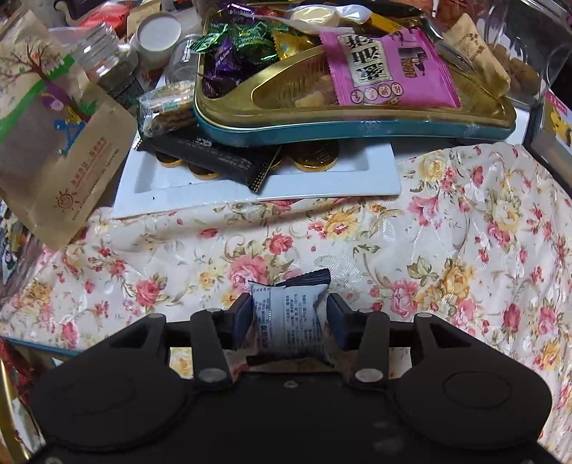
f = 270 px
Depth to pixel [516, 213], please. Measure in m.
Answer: roughly 0.168 m
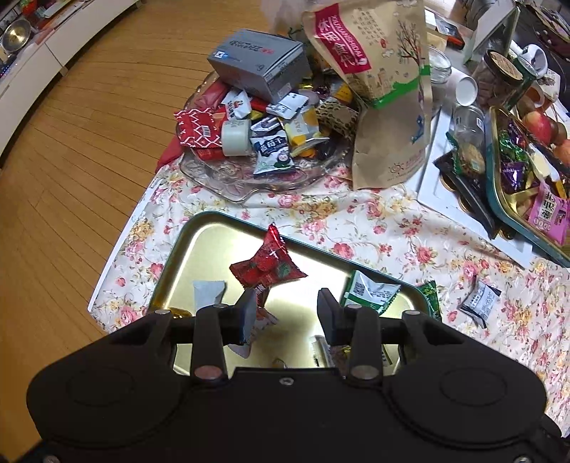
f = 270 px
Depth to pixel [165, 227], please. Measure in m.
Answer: roughly 0.310 m
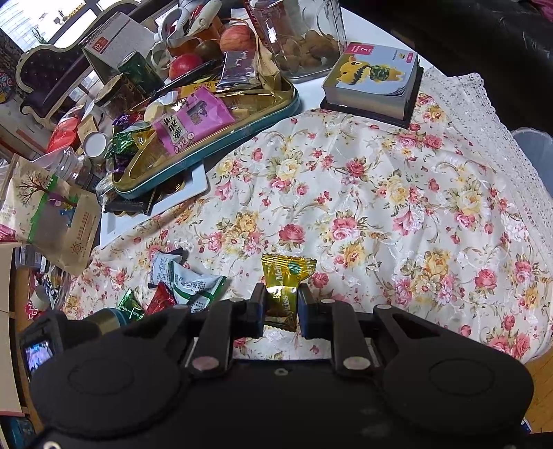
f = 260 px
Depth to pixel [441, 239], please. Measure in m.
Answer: roughly 0.225 m
